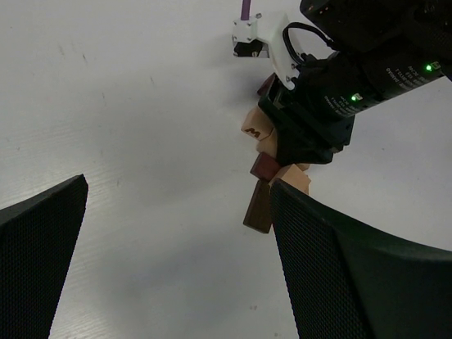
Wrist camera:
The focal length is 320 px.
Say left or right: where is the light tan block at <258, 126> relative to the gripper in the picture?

right

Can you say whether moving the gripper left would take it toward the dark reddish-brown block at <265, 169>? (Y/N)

N.

